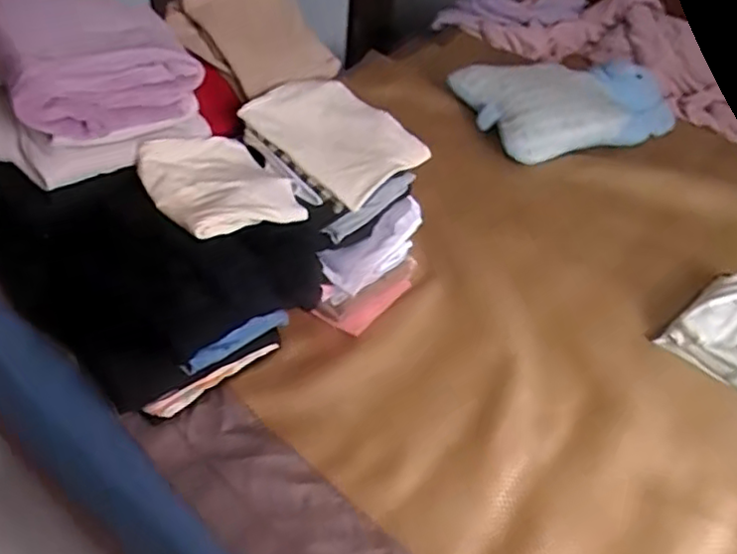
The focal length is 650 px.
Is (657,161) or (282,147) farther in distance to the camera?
(657,161)

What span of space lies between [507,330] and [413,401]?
0.20m

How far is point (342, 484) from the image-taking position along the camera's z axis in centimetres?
85.2

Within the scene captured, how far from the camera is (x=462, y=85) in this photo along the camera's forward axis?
5.134ft

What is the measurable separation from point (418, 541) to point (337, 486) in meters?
0.12

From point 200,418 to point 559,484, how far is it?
1.577 ft

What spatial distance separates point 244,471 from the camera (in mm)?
837

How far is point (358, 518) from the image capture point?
800 millimetres

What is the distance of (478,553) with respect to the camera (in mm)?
785

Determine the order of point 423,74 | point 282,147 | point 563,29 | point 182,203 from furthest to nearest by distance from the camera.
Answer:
1. point 563,29
2. point 423,74
3. point 282,147
4. point 182,203

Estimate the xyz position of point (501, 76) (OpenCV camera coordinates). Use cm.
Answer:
(31.0, -46.7, 152.4)

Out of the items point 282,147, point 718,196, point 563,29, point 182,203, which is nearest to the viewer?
point 182,203

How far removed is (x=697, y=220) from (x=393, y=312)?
0.71 meters

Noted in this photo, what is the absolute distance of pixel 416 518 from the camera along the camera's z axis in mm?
817

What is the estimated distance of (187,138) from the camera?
3.056ft

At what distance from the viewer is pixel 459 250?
1160 mm

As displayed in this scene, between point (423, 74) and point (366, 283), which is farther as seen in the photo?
point (423, 74)

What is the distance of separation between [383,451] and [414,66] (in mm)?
1121

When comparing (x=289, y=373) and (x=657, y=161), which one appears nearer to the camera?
(x=289, y=373)

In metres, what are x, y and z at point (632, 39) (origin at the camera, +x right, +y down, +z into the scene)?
(0.723, -0.652, 1.789)

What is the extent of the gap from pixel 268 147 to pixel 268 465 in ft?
1.50

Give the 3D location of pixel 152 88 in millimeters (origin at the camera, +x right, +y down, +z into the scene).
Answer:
(-277, -241, 837)

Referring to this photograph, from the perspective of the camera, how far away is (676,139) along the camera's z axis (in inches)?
61.58
